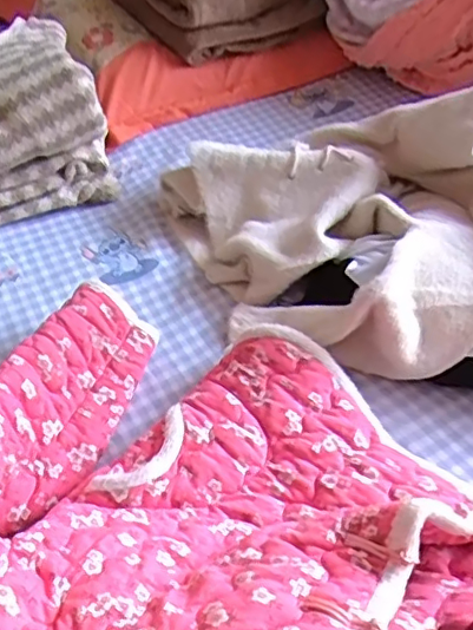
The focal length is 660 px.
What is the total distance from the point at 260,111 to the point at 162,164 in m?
0.241

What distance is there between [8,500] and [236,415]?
0.234 m

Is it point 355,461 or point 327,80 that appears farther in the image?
point 327,80

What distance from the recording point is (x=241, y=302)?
81.7 cm

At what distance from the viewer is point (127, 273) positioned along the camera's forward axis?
86.2cm

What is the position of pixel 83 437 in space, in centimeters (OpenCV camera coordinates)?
(-15.6, 12.4, 65.3)

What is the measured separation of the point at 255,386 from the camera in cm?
67.0

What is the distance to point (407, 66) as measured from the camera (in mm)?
1193

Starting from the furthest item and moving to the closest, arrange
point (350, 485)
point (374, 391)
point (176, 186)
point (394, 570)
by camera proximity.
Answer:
point (176, 186), point (374, 391), point (350, 485), point (394, 570)

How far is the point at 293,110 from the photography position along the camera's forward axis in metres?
1.208

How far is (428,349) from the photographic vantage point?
0.710 metres

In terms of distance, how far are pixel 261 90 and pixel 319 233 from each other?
50.3 centimetres

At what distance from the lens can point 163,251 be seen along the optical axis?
35.25 inches

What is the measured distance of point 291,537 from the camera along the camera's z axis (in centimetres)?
50.8

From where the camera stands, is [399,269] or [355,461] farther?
[399,269]

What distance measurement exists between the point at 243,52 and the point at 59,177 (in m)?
0.447

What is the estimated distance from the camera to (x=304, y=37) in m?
1.220

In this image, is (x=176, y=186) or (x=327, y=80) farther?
(x=327, y=80)

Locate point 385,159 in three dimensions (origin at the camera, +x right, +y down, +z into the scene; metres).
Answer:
(0.210, -0.218, 0.976)

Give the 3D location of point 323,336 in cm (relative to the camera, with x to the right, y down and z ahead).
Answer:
(9.4, 2.5, 72.7)

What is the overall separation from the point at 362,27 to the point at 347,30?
29 millimetres

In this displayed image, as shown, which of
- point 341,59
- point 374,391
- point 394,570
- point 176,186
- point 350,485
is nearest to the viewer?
point 394,570

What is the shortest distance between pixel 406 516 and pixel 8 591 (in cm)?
29.5
